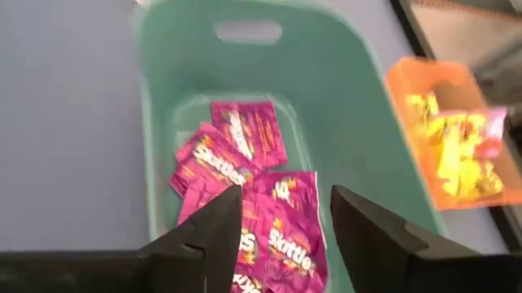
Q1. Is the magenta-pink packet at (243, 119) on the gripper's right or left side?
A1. left

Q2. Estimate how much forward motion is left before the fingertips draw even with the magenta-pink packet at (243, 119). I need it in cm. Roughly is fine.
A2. 18

